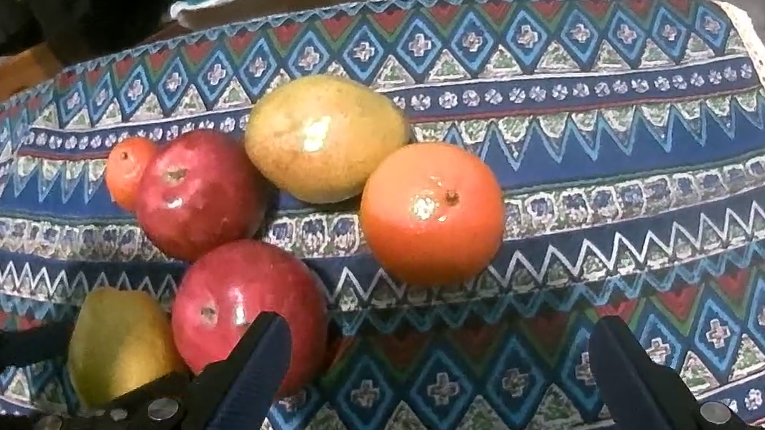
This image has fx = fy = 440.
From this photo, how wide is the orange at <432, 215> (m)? Close to 0.064 meters.
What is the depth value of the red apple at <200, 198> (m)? 0.187 meters from the camera.
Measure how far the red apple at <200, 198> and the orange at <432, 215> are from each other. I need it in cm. Best guess: 10.9 centimeters.
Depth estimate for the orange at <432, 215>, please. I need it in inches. 7.1 inches, roughly.
